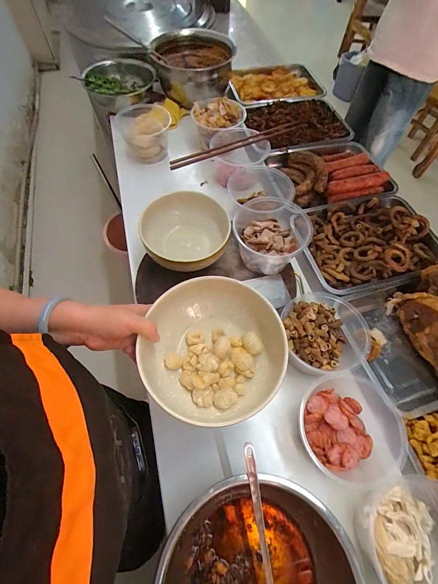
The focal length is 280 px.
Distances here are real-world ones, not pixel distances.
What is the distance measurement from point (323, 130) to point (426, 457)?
995mm

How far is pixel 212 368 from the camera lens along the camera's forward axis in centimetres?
41.8

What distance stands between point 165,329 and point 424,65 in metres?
1.631

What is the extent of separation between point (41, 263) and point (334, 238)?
1.813m

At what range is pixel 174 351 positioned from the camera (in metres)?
0.453

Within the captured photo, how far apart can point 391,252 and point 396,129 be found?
1.172m

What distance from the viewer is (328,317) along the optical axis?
23.00 inches

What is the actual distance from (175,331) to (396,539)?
46.2 centimetres

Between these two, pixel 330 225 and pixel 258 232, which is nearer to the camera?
pixel 258 232

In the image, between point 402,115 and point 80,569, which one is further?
point 402,115

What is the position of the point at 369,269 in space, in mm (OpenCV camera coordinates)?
(362, -53, 684)

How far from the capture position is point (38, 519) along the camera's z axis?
0.196 meters

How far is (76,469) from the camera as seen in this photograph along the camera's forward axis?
0.233 m

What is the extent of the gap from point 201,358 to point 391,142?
1.718 metres

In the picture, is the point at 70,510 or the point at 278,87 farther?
the point at 278,87

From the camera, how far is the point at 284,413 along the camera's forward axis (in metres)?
0.574

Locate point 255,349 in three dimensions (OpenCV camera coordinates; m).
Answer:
(0.056, 0.088, 0.435)

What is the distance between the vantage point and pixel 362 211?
803mm

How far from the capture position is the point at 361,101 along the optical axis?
5.231 feet

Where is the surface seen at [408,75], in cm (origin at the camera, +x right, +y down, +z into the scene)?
(83.3, -95.2, 125.4)

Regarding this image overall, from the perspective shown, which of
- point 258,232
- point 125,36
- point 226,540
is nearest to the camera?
point 226,540

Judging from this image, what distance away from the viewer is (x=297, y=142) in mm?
908

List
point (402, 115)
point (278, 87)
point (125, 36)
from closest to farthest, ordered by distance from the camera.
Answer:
point (125, 36) → point (278, 87) → point (402, 115)
